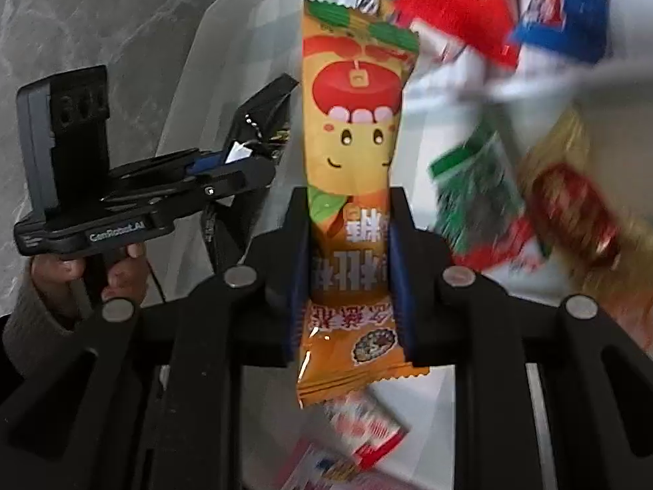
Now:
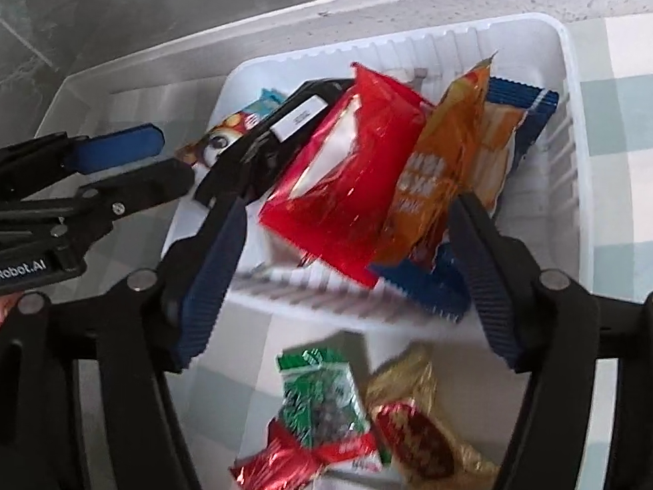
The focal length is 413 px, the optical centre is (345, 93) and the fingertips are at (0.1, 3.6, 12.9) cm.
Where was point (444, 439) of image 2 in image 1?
[603, 201]
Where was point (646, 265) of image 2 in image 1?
out of view
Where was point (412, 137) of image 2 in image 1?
out of view
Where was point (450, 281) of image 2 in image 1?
[585, 31]
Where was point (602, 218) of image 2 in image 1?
out of view
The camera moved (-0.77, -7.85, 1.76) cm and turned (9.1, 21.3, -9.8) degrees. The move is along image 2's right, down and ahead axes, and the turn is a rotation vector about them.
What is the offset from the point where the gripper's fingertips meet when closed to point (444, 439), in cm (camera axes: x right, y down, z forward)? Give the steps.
Same point in image 1: (603, 201)
Lens distortion: too large to triangulate
Depth ≈ 13.4 cm
Right of the camera ≈ 4.5 cm
Down from the camera ≈ 15.8 cm
From the fingertips = (right, down, depth) − fingertips = (4.5, 15.8, 13.4) − (0.1, 3.6, 12.9) = (4.4, 12.2, 0.5) cm
Between the fingers? no
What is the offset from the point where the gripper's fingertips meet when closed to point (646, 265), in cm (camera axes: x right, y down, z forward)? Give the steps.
Same point in image 1: out of view, so can't triangulate
Depth ≈ 15.4 cm
Right of the camera ≈ 15.2 cm
Down from the camera ≈ 8.7 cm
From the fingertips = (right, down, depth) − fingertips = (15.2, 8.7, 15.4) − (0.1, 3.6, 12.9) = (15.1, 5.1, 2.5) cm
Between the fingers? no
